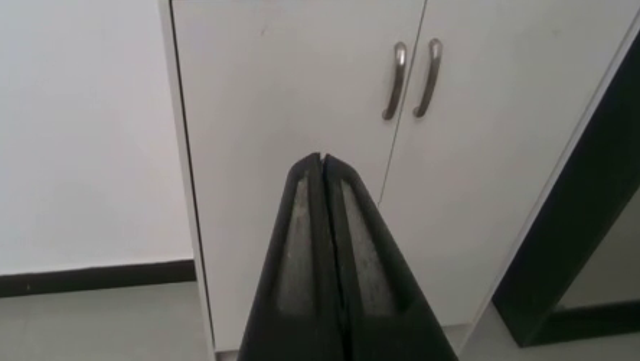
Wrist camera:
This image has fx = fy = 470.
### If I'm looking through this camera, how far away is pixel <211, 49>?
43 centimetres

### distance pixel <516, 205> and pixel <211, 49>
50 centimetres

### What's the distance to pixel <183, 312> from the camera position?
101 centimetres

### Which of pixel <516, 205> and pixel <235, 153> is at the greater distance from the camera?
pixel <516, 205>

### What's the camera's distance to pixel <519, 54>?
53 centimetres

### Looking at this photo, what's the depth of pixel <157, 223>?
94 centimetres

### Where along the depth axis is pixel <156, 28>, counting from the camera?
69 centimetres

